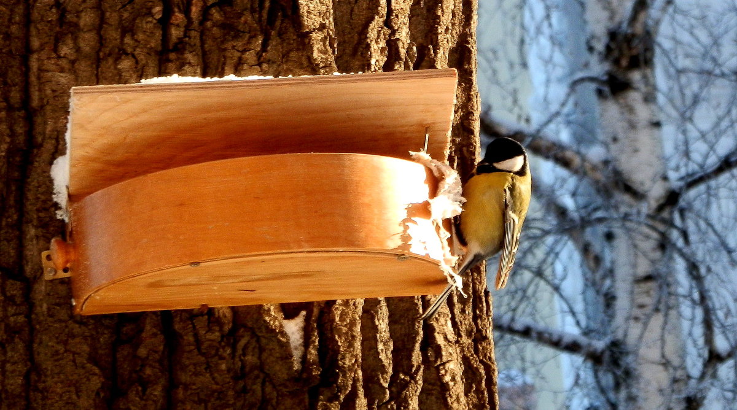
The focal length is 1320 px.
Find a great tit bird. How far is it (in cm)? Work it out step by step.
Position in the image: (493, 211)
Edges: (430, 317), (515, 140)
Span in pixels = sqrt((515 - 430)^2 + (317 - 140)^2) = 196 px
Actual span: about 13.9 cm
Distance from the camera = focal length * actual span / span in pixels = 1320 * 13.9 / 196 = 93.6 cm
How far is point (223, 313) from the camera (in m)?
0.78
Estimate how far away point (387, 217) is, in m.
0.68
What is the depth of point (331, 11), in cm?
84.2
